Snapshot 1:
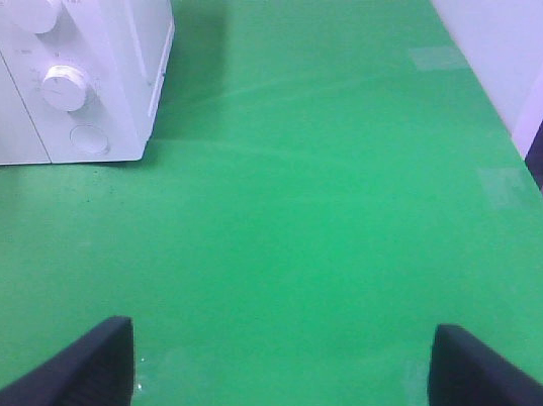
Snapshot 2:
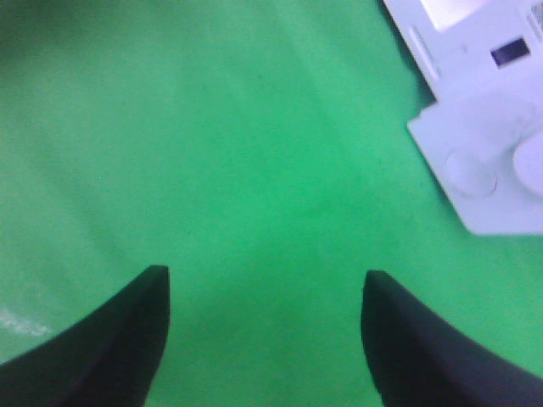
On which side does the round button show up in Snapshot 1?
left
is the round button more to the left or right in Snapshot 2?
right
